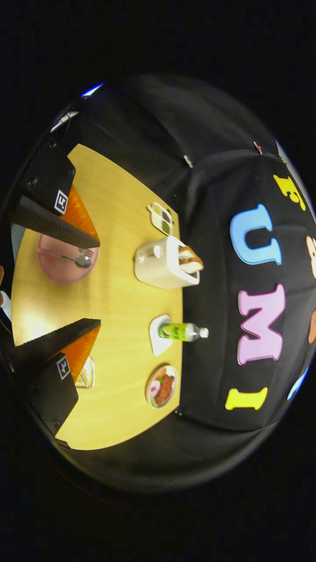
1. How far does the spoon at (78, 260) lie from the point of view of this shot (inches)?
12.5 inches
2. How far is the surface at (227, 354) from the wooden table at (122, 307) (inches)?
24.2 inches
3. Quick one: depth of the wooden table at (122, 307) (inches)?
16.9 inches
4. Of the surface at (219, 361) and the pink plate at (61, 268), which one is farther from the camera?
The surface at (219, 361)
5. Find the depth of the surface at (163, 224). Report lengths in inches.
26.7 inches
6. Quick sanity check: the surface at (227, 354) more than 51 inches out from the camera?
No
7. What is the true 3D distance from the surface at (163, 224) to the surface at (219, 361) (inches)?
30.5 inches
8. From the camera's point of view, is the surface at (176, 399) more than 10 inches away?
Yes
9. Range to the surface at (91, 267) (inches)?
13.4 inches
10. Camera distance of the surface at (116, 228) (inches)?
17.5 inches
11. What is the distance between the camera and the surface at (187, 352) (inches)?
28.6 inches
